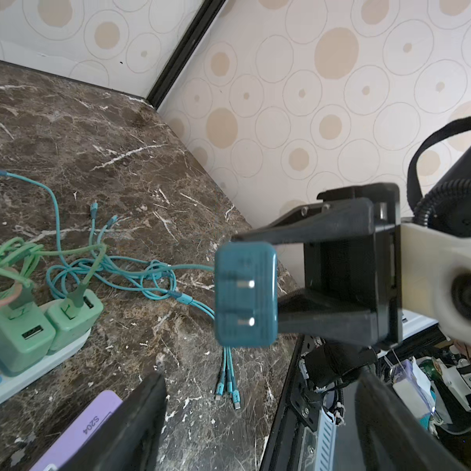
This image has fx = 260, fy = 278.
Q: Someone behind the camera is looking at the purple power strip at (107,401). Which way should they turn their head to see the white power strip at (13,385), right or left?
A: left
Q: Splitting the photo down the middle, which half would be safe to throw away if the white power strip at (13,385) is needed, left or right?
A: right
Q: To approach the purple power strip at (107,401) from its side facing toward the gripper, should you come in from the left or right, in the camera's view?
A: right
